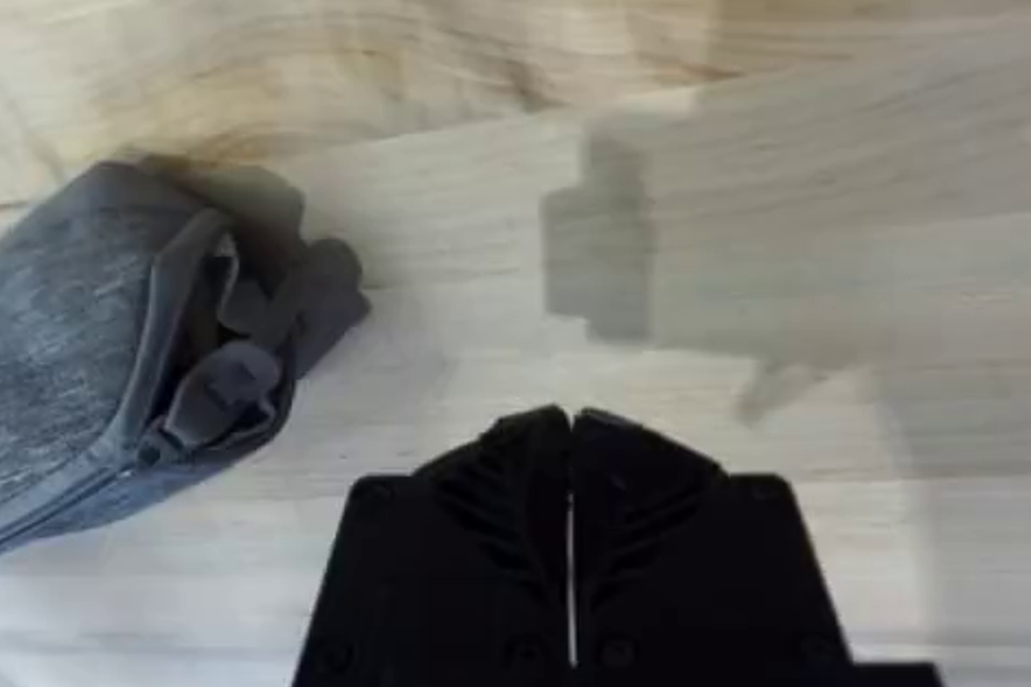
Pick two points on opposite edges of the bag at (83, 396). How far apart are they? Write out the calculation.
True size ≈ 8.7 cm
Edge pixels: (6, 236), (137, 509)
Apparent size = √((137 − 6)² + (509 − 236)²) = 303 px
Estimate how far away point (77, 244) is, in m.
0.209
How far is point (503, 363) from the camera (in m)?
0.261
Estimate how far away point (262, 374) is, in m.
0.226
